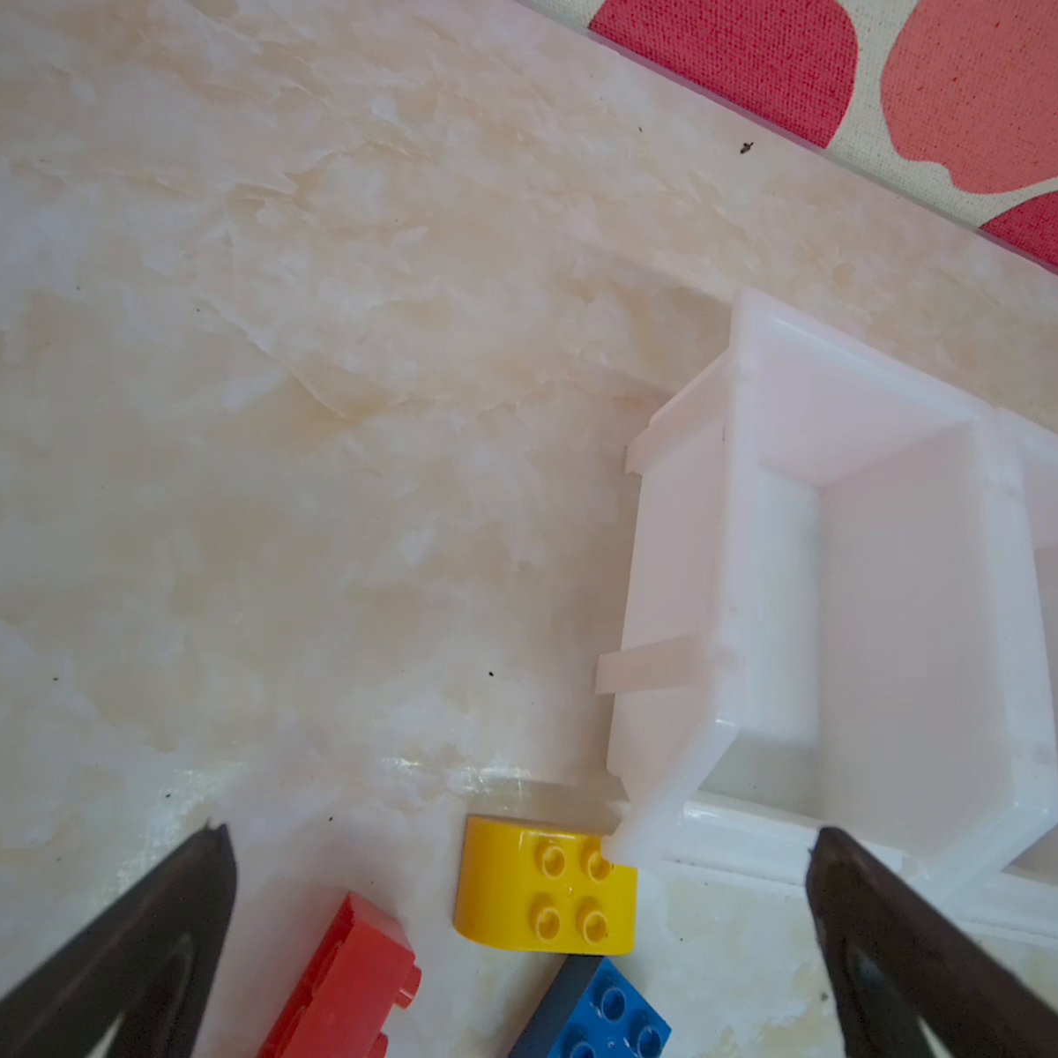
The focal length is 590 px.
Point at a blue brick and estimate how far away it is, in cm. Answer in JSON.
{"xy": [593, 1019], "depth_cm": 18.3}
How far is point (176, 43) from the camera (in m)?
0.252
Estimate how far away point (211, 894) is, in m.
0.088
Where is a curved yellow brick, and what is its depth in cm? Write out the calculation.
Position in the image: (540, 894)
Edge pixels: (459, 878), (635, 901)
Apparent size = √((635 - 459)² + (901 - 878)²) = 177 px
Physical size ≈ 5.9 cm
Distance = focal length × physical size / apparent size = 590 × 5.9 / 177 = 19.7 cm
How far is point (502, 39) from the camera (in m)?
0.319
